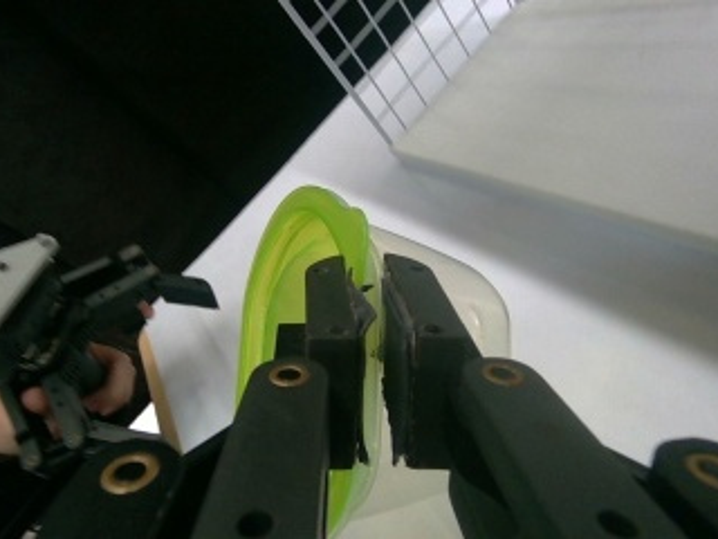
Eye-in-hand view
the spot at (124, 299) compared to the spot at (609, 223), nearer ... spot at (609, 223)
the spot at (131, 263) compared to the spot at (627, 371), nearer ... spot at (627, 371)
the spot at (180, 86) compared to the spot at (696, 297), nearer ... spot at (696, 297)
